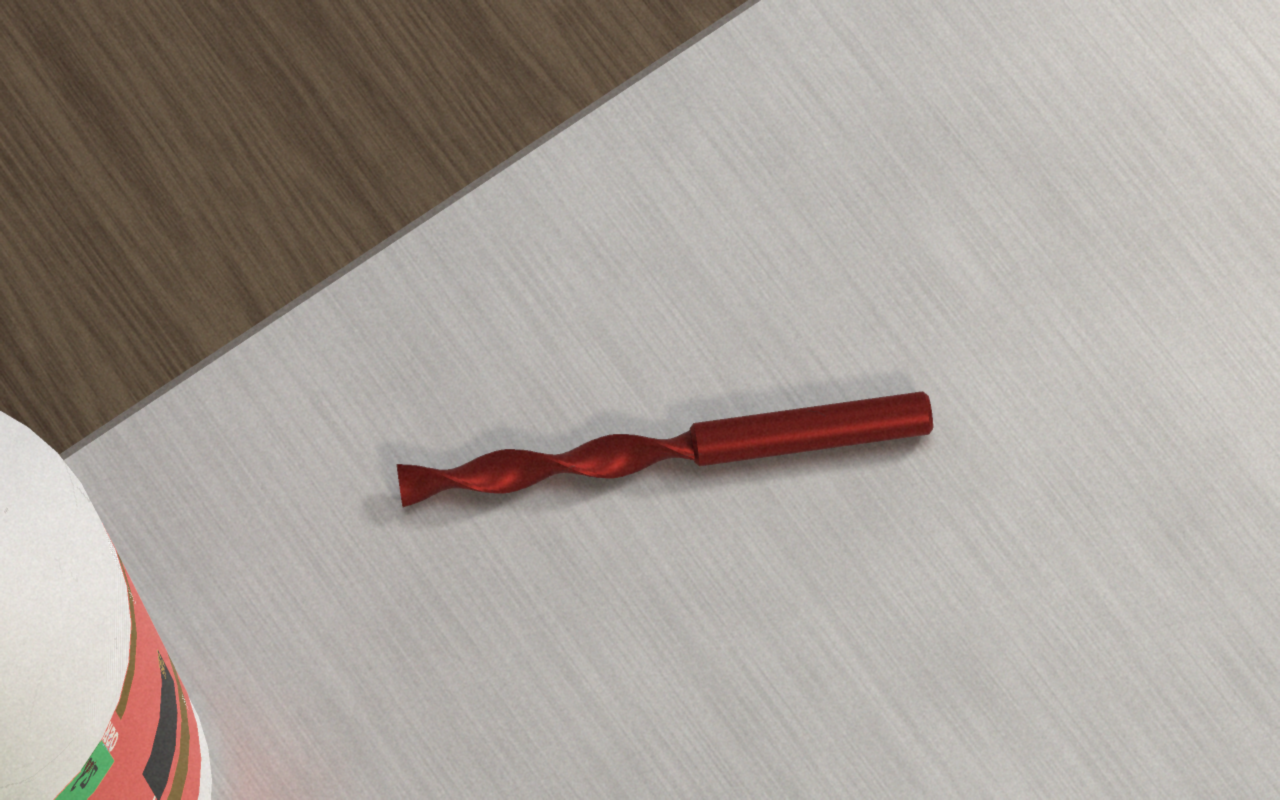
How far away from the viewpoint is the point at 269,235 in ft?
4.571

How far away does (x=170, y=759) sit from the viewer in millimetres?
578

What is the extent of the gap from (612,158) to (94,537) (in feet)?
0.538

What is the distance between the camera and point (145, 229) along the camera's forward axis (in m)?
1.395

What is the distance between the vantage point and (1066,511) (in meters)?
0.637

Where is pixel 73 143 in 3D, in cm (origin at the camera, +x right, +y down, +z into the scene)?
(-20.3, -9.2, 140.5)

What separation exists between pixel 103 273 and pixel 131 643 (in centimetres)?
86.7

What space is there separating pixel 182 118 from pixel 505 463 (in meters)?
0.794

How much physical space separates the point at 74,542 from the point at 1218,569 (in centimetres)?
20.5

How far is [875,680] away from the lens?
2.061ft

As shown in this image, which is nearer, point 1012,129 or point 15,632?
point 15,632

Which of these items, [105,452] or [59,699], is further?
[105,452]

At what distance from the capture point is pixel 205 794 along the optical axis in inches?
24.27

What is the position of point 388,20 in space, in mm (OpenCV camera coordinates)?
(-91, -137, 1419)

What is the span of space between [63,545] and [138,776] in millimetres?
58

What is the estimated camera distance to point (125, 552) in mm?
636

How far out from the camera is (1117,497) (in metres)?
0.637

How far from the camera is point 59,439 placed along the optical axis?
1370mm

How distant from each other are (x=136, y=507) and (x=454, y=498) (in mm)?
52

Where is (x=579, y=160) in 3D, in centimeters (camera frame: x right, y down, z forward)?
(-1.0, -4.0, 65.7)
